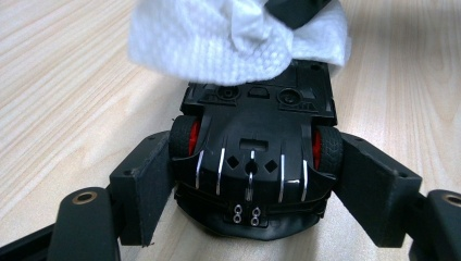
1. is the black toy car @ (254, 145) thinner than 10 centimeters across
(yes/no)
yes
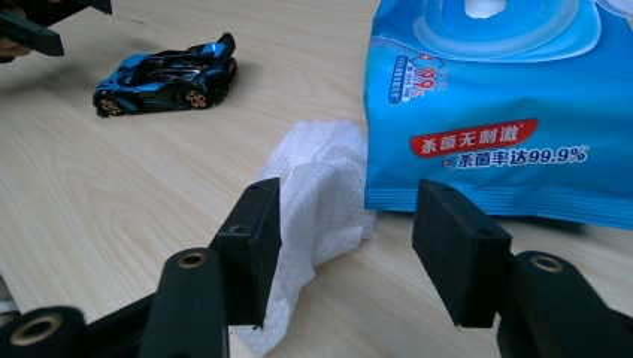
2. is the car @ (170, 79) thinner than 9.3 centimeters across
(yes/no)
yes
